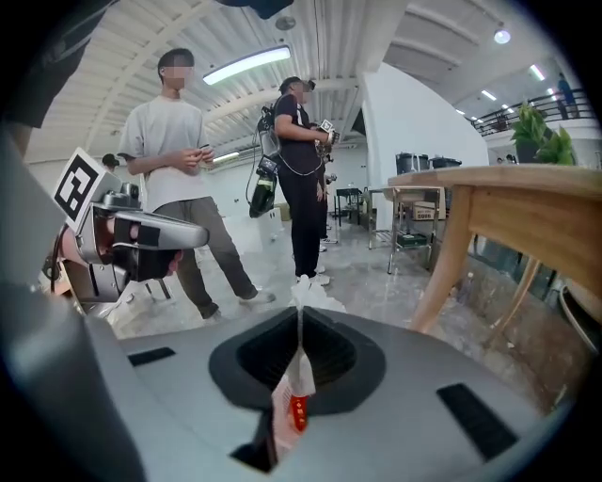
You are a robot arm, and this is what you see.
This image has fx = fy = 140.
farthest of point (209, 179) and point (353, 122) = Point (209, 179)
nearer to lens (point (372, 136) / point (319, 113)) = Point (372, 136)
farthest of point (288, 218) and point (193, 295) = Point (288, 218)
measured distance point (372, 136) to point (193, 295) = 267 cm
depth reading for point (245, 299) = 104 cm
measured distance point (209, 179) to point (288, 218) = 363 cm
